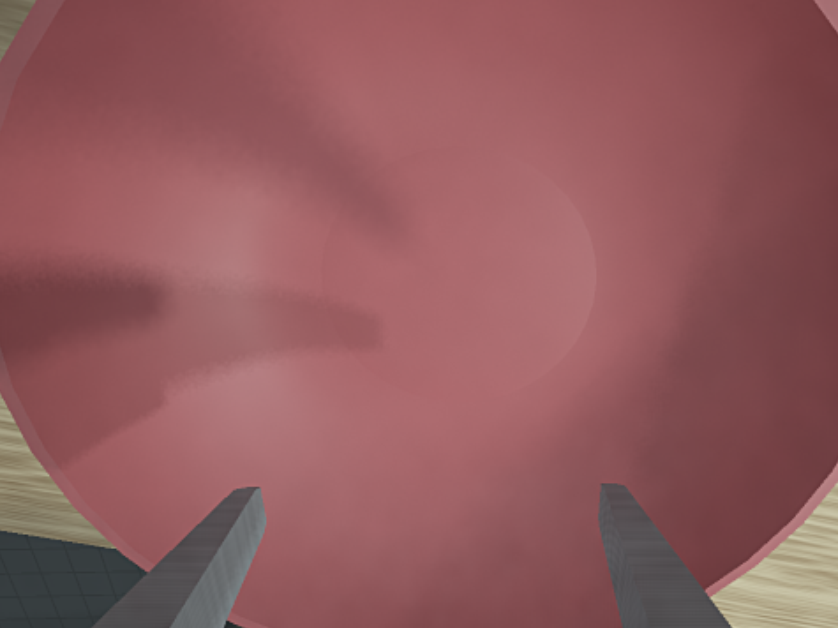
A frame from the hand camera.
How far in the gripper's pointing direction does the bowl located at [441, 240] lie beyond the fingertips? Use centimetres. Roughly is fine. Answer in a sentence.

Projected onto the approach axis, the distance from the fingertips to the bowl located at [441, 240] comes to 6 cm.

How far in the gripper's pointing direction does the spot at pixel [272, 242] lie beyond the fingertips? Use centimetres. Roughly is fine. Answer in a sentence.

Projected onto the approach axis, the distance from the fingertips to the spot at pixel [272, 242] comes to 5 cm.

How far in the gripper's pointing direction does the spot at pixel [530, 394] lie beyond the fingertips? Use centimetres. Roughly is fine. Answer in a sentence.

Projected onto the approach axis, the distance from the fingertips to the spot at pixel [530, 394] comes to 6 cm.

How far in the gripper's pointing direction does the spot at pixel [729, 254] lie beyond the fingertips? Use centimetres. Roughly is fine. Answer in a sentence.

Projected onto the approach axis, the distance from the fingertips to the spot at pixel [729, 254] comes to 4 cm.

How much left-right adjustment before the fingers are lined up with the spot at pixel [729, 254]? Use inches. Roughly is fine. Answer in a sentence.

Taken left-right from the claw, the spot at pixel [729, 254] is located 3 in to the right.

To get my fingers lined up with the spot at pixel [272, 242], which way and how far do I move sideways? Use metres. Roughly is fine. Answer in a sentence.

The lateral offset of the spot at pixel [272, 242] from the gripper fingertips is 0.04 m to the left.

